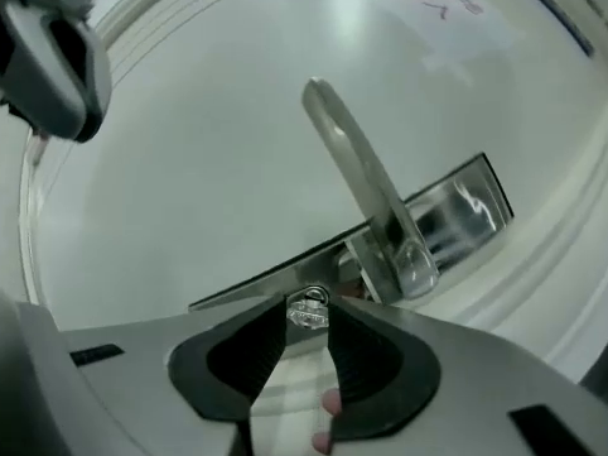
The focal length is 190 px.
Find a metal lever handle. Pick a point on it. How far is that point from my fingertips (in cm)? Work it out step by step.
Where the fingertips would meet: at (294, 292), depth ≈ 10.7 cm
Metal lever handle: at (409, 259), depth ≈ 8.6 cm
Forward = object depth − fingertip depth = 8.6 − 10.7 = -2.1 cm
Right of the fingertips ≈ 5.8 cm
Down from the fingertips ≈ -2.5 cm
Distance = √(forward² + right² + down²) = √((-2.1)² + 5.8² + (-2.5)²) = 6.7 cm
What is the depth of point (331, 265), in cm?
14.8
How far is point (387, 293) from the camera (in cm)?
13.4
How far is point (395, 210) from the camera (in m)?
0.087
